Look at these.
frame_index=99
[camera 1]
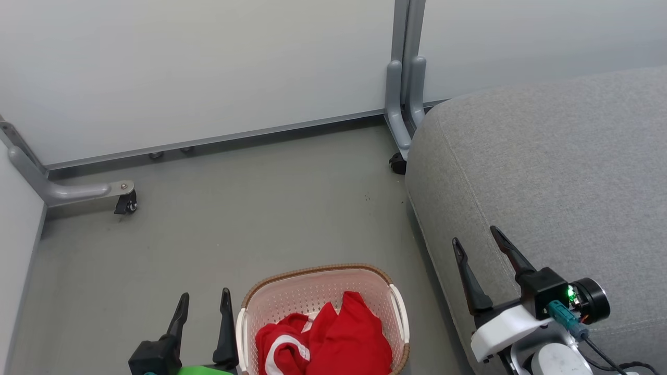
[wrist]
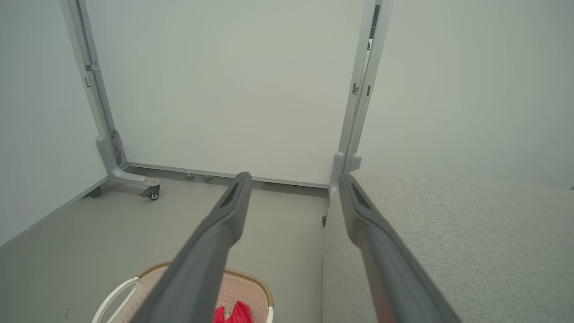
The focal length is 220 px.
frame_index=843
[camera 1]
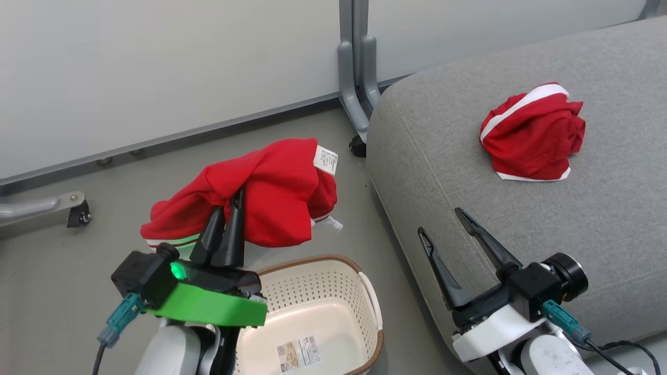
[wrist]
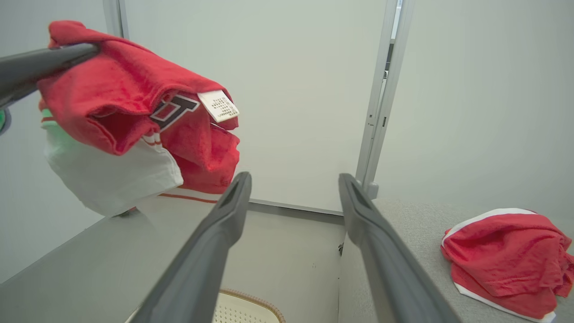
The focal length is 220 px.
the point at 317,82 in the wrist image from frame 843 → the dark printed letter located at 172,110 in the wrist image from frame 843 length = 69.6 cm
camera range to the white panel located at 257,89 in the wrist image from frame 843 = 84.1 cm
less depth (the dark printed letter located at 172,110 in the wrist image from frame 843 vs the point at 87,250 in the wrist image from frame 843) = the dark printed letter located at 172,110 in the wrist image from frame 843
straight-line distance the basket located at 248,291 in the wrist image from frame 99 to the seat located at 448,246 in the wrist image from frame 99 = 39.4 cm
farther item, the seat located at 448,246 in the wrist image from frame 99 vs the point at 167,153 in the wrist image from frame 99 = the point at 167,153 in the wrist image from frame 99
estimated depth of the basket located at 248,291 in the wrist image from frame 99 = 47.9 cm
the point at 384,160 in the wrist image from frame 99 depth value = 87.2 cm
